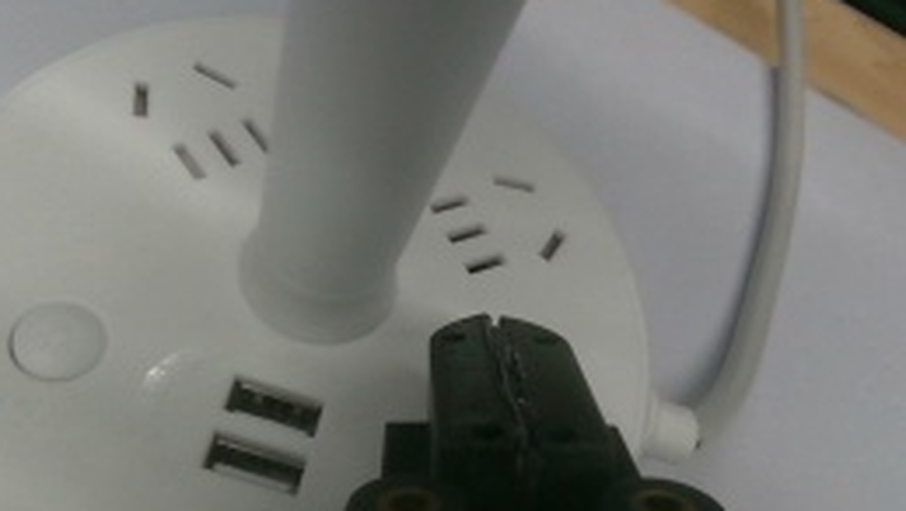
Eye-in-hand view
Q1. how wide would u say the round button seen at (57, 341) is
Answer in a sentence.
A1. Width-wise, the round button seen at (57, 341) comes in at 1.2 cm.

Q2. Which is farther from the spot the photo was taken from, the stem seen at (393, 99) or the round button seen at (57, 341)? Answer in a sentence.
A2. Depth comparison of the stem seen at (393, 99) and the round button seen at (57, 341): the farther is the round button.

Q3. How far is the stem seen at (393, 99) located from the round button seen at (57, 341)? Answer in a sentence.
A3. The actual distance between the stem seen at (393, 99) and the round button seen at (57, 341) is close to 6.5 cm.

